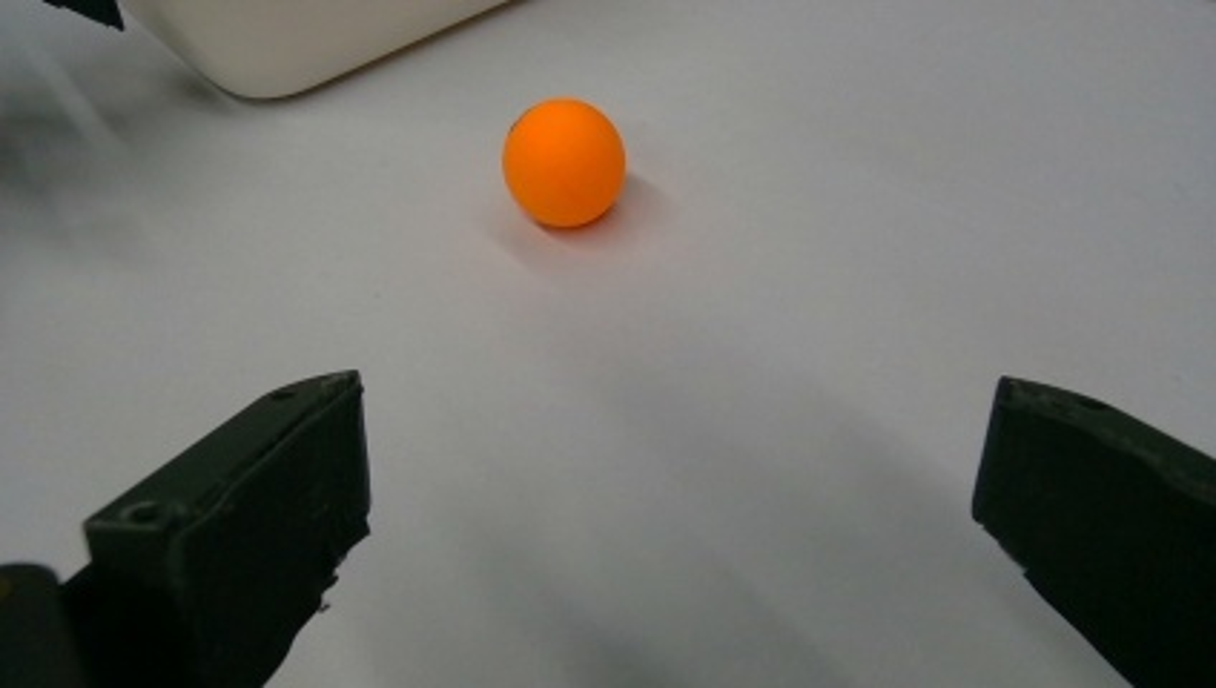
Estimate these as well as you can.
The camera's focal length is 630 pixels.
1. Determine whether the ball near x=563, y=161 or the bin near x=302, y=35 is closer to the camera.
ball
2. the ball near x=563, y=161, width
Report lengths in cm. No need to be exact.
4
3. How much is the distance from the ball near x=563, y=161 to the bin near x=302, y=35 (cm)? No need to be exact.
16
